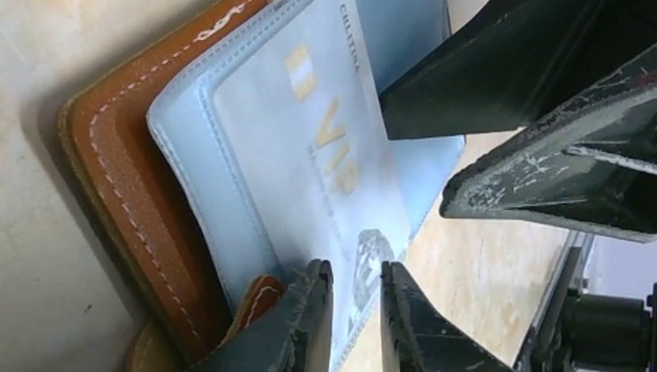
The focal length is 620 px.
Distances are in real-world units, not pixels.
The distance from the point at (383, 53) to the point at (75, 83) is 3.8 inches.
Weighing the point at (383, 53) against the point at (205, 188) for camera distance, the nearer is the point at (205, 188).
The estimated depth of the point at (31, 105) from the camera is 3.6 inches.
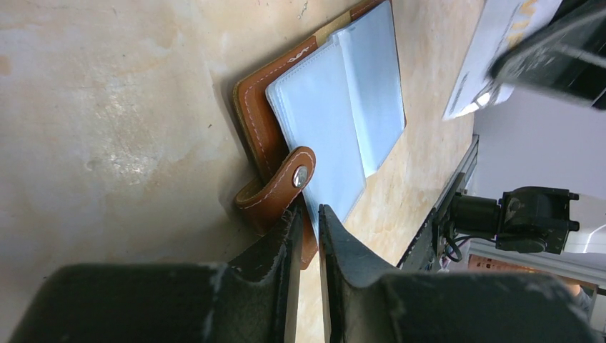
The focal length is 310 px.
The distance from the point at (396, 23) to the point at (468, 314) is 9.8 inches.
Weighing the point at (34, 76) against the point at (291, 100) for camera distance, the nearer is the point at (34, 76).
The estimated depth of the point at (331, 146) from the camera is 6.1 inches.
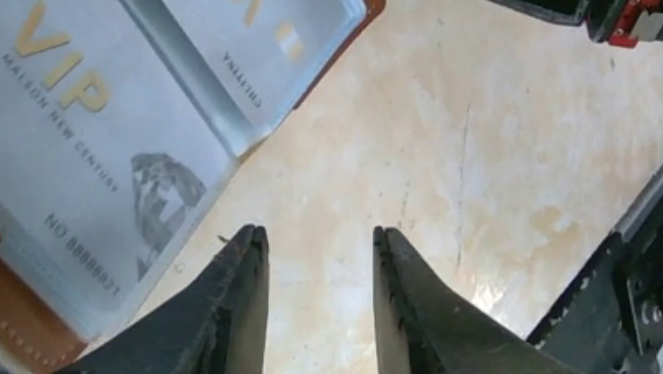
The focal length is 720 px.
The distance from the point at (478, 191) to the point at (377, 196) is 2.6 inches.
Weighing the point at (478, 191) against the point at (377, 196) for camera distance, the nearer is the point at (377, 196).
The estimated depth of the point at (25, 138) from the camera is 6.0 inches.
